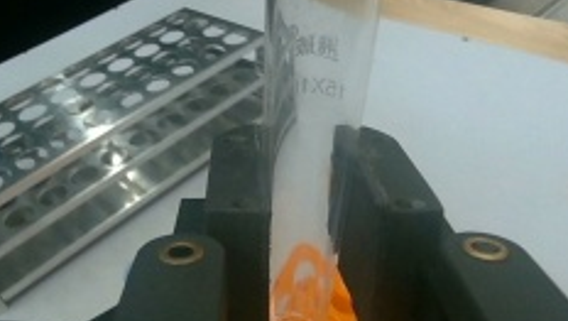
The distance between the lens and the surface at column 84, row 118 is 32.7 cm.
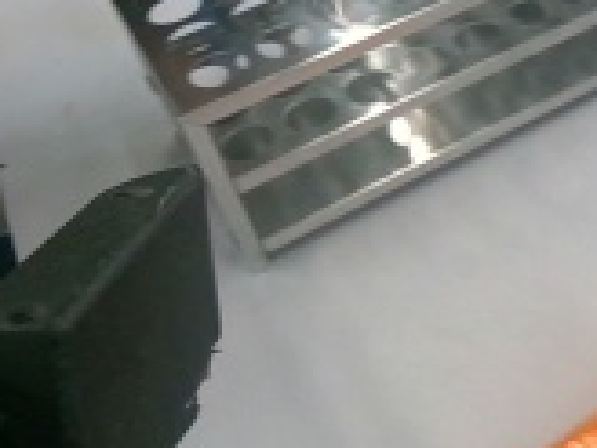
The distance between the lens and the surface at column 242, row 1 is 28.4 cm.
